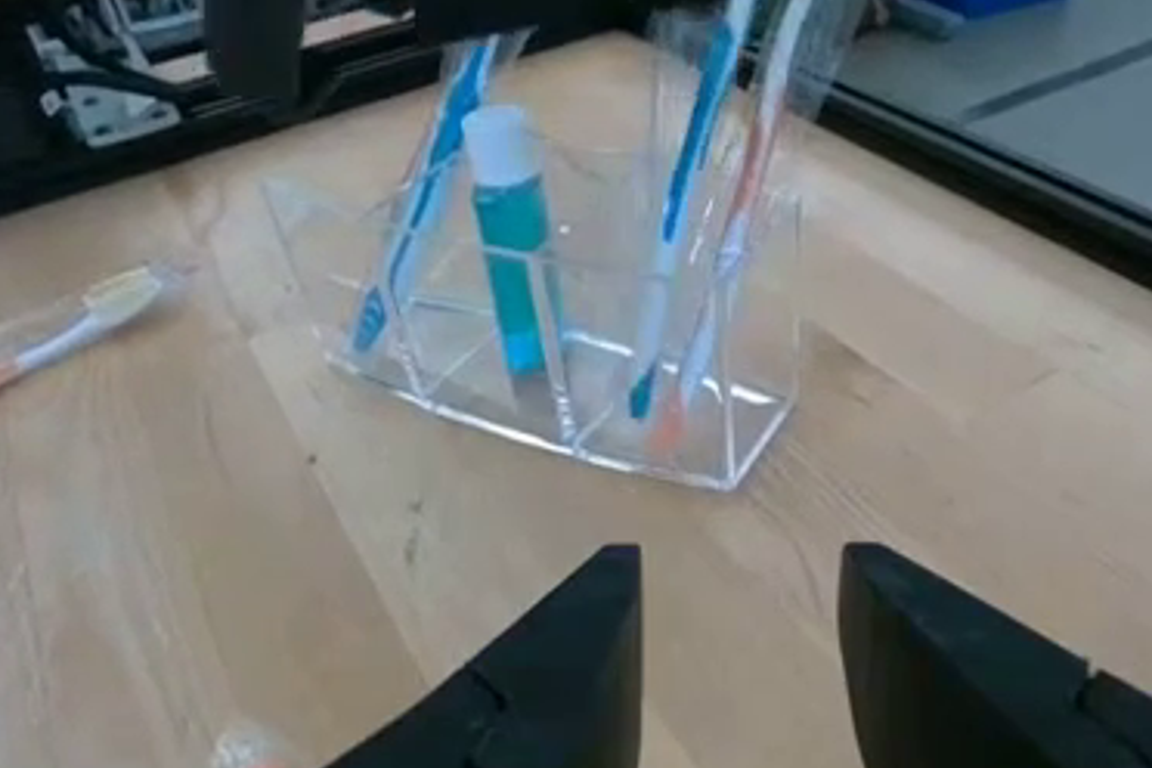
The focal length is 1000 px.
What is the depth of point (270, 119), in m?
0.580
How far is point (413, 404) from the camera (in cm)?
37.2
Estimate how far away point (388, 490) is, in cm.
33.5
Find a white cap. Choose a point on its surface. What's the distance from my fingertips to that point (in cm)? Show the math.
Where the fingertips would meet: at (741, 582), depth ≈ 10.9 cm
White cap: at (503, 147), depth ≈ 32.0 cm
Ahead = object depth - fingertip depth = 32.0 - 10.9 = 21.1 cm
Right of the fingertips ≈ -5.6 cm
Down from the fingertips ≈ -10.3 cm
Total distance = √(ahead² + right² + down²) = √(21.1² + (-5.6)² + (-10.3)²) = 24.1 cm
